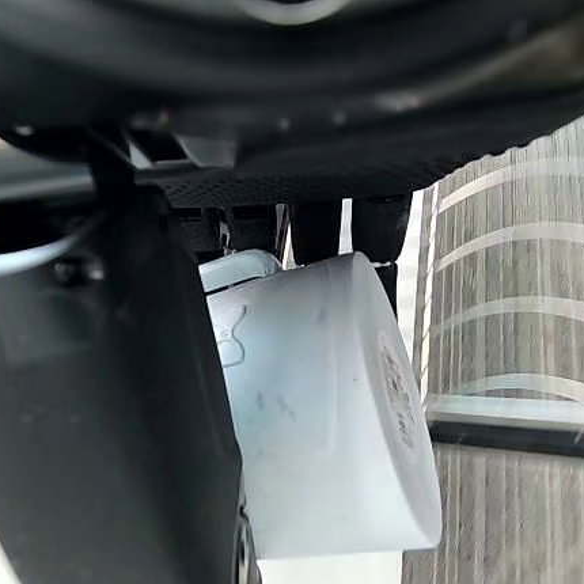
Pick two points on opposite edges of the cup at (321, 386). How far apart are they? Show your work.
Actual size: about 7.2 cm
Opposite edges: (298, 266), (353, 553)
Size in pixels = sqrt((353 - 298)^2 + (553 - 266)^2) = 292 px
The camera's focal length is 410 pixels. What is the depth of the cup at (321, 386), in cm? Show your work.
Distance from the camera = focal length * actual size / size in pixels = 410 * 7.2 / 292 = 10.1 cm
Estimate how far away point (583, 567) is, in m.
0.52
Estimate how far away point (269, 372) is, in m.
0.10
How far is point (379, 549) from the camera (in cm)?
10.2
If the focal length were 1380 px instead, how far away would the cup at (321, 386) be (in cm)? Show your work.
Distance from the camera = focal length * actual size / size in pixels = 1380 * 7.2 / 292 = 34.0 cm
